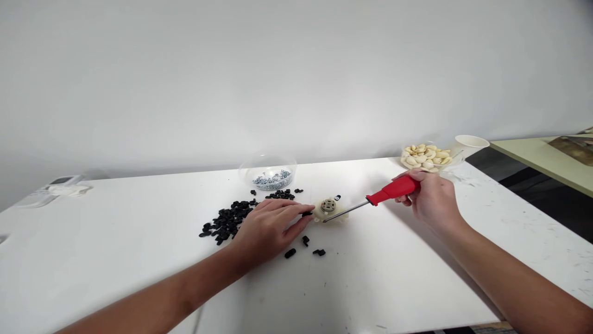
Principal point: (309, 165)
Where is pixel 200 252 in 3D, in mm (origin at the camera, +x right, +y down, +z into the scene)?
(-190, 202, 255)

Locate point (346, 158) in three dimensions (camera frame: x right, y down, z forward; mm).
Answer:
(133, -36, 518)

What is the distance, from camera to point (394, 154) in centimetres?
55.1

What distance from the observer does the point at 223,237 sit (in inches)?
10.91

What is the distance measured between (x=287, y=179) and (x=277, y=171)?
5.7cm

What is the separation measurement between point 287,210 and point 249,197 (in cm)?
15.3

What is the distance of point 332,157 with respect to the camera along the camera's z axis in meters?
0.507

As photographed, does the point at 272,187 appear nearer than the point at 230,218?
No

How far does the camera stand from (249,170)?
1.384 feet

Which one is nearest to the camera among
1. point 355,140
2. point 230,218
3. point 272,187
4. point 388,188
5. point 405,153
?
point 388,188

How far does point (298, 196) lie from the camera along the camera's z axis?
0.346 m

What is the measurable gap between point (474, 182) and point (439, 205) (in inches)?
10.97

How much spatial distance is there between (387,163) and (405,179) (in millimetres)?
192

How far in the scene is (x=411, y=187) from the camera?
239mm

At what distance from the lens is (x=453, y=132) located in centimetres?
52.0

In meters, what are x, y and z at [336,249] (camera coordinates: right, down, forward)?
(0.049, 0.195, 0.255)

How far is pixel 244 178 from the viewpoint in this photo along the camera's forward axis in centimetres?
40.1

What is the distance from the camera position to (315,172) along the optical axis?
15.69 inches

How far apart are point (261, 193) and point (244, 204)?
48mm

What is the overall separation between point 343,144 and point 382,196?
0.932ft

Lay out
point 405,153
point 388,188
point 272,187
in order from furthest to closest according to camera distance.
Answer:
point 405,153
point 272,187
point 388,188

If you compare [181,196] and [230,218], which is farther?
[181,196]
